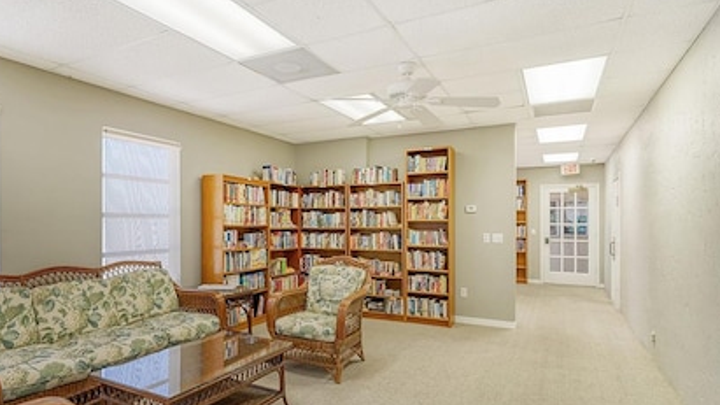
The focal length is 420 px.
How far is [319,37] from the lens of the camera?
285 cm

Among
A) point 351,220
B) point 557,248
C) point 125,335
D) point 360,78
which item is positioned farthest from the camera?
point 557,248

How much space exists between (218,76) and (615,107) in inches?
160

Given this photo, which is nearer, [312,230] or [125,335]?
[125,335]

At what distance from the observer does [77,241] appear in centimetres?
336

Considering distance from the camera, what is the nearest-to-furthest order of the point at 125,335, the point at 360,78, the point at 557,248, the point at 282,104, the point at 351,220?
1. the point at 125,335
2. the point at 360,78
3. the point at 282,104
4. the point at 351,220
5. the point at 557,248

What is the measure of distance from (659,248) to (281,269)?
13.3 ft

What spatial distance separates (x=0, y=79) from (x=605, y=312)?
7529mm

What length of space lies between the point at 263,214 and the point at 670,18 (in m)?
4.31

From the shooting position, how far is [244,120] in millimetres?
5024

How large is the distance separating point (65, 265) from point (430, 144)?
459cm

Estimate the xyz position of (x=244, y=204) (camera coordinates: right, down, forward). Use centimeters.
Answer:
(-147, 3, 507)

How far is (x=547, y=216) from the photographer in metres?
9.42

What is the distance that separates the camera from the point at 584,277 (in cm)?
906

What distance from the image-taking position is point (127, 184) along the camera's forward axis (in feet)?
12.9

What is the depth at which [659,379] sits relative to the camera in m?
3.68

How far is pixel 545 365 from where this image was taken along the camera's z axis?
3985 millimetres

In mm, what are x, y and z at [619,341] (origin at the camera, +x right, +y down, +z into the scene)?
(2771, 1526, 4886)

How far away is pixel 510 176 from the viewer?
555 cm

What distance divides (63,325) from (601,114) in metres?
5.67

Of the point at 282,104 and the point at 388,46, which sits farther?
the point at 282,104

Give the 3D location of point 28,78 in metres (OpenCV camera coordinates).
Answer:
(-2.62, -0.98, 3.04)

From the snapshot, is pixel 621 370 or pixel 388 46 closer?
pixel 388 46
